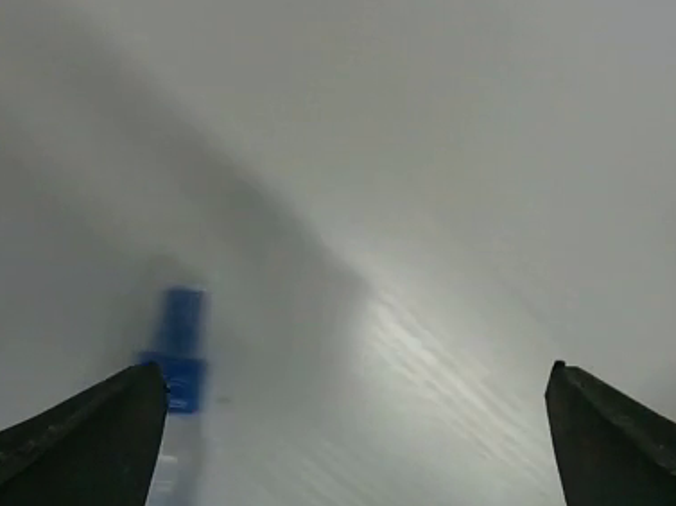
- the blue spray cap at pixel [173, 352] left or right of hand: left
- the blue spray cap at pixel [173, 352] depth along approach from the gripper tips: 5.1 centimeters
